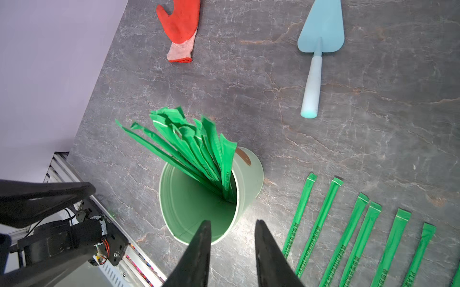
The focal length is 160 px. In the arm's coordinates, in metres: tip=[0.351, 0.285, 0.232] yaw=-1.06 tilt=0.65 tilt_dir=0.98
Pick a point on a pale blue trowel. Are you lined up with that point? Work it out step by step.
Pale blue trowel: at (321, 38)
Where the gripper would land if lowered straight down: (269, 181)
Offset right in the image ≈ 0.095 m
Offset up in the image ≈ 0.237 m
Image right, in the arm's axes = (cos(yaw), sin(yaw)) = (cos(-1.06), sin(-1.06)) = (0.489, -0.872)
Image up, in the arm's axes = (-sin(yaw), cos(yaw)) = (0.872, 0.489)
Move = offset right × image right + offset up × image up = 0.095 × (0.489, -0.872) + 0.237 × (0.872, 0.489) = (0.253, 0.033) m
Target = tip + move = (0.351, 0.285) + (0.253, 0.033) = (0.604, 0.318) m
Length of the move = √(0.253² + 0.033²) = 0.255 m
Lined up (within 0.02 m)? 0.255 ≥ 0.02, so no
